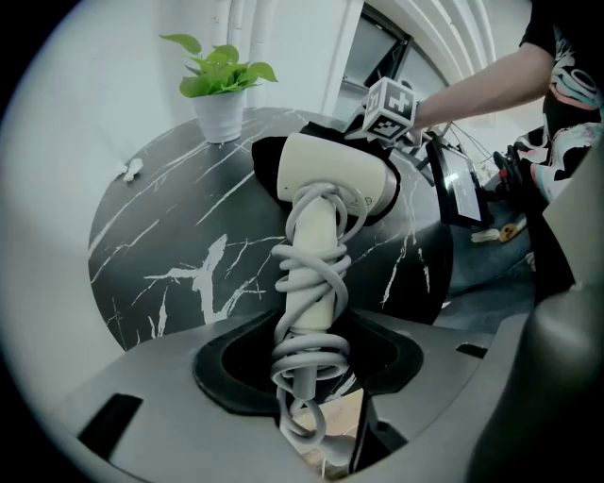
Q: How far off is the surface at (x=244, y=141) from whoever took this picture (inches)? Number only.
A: 9.8
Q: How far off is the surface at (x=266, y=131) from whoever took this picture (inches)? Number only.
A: 11.4
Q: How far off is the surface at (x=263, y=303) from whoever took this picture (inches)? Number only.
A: 4.2
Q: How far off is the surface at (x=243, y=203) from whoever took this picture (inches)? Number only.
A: 6.2
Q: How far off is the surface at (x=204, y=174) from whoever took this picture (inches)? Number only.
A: 7.0
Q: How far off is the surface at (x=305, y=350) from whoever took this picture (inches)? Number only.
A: 2.7
